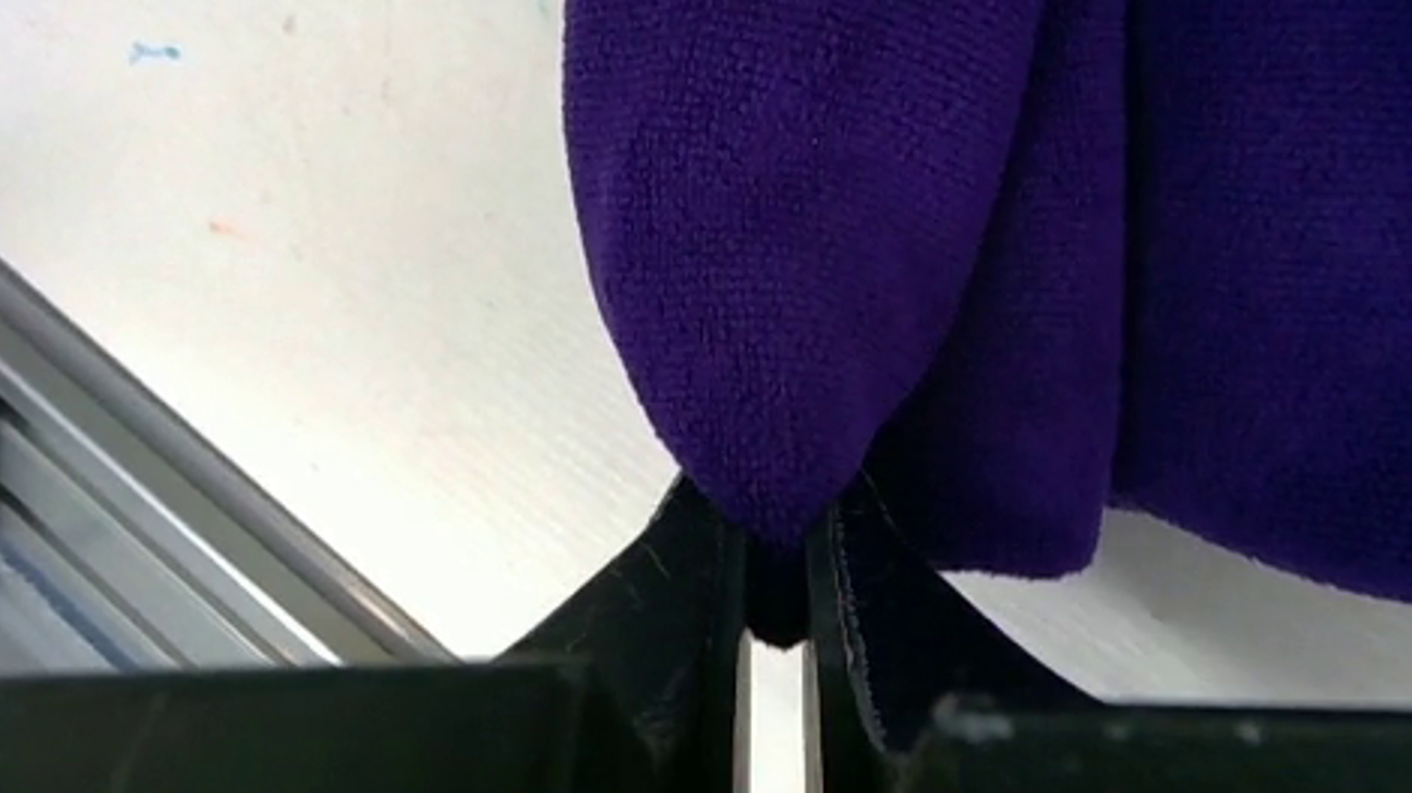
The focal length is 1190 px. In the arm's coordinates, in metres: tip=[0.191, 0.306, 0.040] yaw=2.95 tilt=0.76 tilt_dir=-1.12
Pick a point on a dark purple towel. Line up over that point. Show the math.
Dark purple towel: at (1176, 103)
Where the gripper would land: (884, 393)
Offset right in the picture ≈ 0.044 m
Offset up in the picture ≈ 0.047 m
Picture right, in the arm's axes = (cos(yaw), sin(yaw)) = (cos(2.95), sin(2.95)) = (-0.982, 0.190)
Picture up, in the arm's axes = (-sin(yaw), cos(yaw)) = (-0.190, -0.982)
Move = offset right × picture right + offset up × picture up = 0.044 × (-0.982, 0.190) + 0.047 × (-0.190, -0.982) = (-0.052, -0.038) m
Goal = tip + move = (0.191, 0.306) + (-0.052, -0.038) = (0.139, 0.268) m
Distance to move = √((-0.052)² + (-0.038)²) = 0.064 m
Lined up before the move (within 0.02 m)? 0.064 ≥ 0.02, so no
